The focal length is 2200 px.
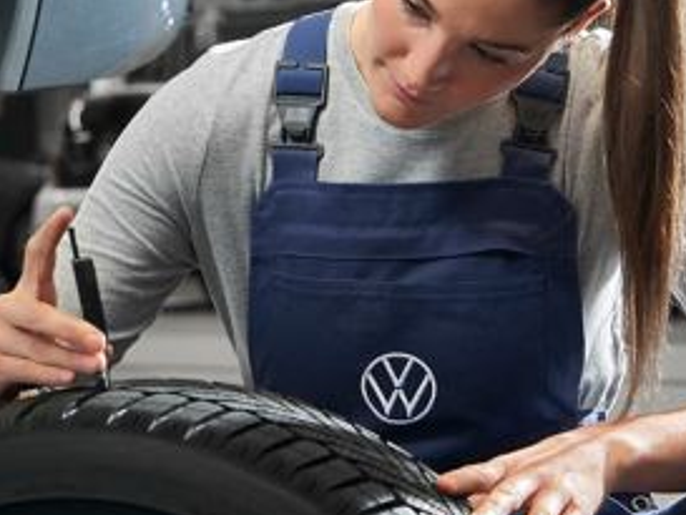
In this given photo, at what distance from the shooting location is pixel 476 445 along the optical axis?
1.51 metres

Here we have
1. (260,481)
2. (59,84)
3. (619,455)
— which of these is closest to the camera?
(260,481)

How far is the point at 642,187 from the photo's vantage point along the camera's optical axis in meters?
1.47

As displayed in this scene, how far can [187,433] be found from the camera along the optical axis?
1.15 metres

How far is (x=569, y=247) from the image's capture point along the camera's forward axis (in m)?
1.55

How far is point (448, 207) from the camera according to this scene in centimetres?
151

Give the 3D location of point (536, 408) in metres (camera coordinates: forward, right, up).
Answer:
(1.52, 0.13, -0.10)

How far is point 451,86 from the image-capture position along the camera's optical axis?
148 centimetres

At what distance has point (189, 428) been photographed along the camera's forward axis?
115 cm

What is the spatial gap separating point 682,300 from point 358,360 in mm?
269

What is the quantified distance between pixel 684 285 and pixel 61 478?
596mm

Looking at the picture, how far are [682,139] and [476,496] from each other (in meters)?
0.33

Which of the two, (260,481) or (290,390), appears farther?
(290,390)

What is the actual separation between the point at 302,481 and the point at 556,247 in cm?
46

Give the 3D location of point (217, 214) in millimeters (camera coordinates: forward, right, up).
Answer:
(1600, -91, 31)

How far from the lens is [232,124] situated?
1582mm

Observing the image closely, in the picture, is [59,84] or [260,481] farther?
[59,84]

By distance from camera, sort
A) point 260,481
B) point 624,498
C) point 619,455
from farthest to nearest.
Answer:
point 624,498 > point 619,455 > point 260,481

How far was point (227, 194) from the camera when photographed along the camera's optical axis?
1593 mm

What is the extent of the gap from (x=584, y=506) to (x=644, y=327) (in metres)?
0.25

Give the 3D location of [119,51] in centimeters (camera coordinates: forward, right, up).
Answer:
(227, -23, 21)

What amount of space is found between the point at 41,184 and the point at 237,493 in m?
11.3

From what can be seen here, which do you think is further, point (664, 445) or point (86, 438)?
point (664, 445)
